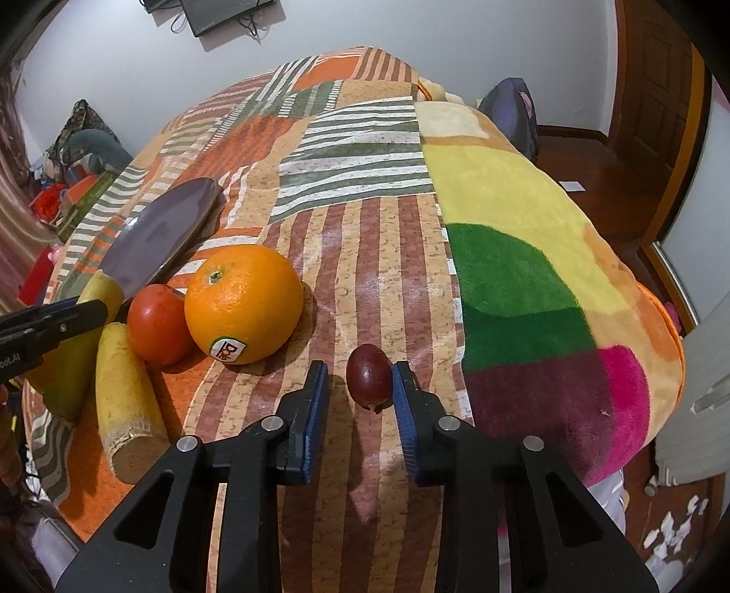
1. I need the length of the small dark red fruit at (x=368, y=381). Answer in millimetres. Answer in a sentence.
In real life, the small dark red fruit at (x=368, y=381) is about 28mm long.
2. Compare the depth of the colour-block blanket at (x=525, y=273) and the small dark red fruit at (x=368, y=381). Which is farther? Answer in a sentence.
Seen from the camera, of the colour-block blanket at (x=525, y=273) and the small dark red fruit at (x=368, y=381) the further one is the colour-block blanket.
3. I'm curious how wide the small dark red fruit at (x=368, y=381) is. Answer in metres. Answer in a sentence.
The span of the small dark red fruit at (x=368, y=381) from edge to edge is 0.019m.
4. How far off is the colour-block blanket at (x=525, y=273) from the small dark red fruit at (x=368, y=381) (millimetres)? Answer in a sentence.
The small dark red fruit at (x=368, y=381) and the colour-block blanket at (x=525, y=273) are 103mm apart.
